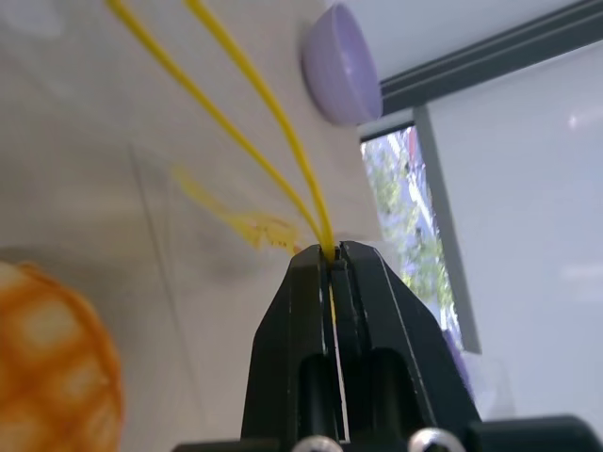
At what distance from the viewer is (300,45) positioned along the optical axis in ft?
1.396

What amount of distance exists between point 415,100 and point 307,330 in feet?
2.409

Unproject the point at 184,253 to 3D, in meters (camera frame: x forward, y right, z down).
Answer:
(0.208, -0.063, 0.016)

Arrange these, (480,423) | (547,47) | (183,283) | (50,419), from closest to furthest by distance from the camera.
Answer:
(480,423) < (50,419) < (183,283) < (547,47)

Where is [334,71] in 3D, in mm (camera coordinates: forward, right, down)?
(387, 39, -162)

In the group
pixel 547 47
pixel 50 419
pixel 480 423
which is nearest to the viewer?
pixel 480 423

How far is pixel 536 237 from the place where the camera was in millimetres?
650

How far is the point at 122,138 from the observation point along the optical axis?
0.188 meters

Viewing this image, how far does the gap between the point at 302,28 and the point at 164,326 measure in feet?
1.264

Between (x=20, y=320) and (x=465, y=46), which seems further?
(x=465, y=46)

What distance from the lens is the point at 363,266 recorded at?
0.078 metres

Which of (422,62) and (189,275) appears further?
(422,62)

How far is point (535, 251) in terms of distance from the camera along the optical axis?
2.138 ft

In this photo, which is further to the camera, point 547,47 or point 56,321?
point 547,47

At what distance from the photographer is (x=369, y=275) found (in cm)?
7.6

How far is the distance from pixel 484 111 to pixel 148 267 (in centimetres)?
68.3

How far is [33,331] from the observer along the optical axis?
0.114 metres

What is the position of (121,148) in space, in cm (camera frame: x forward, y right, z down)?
(18.6, -8.8, -3.9)

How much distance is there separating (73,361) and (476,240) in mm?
708

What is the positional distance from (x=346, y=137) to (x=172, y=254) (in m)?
0.367

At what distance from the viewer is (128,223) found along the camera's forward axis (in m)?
0.183

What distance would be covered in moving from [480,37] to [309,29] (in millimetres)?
356

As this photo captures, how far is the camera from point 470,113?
68.6cm
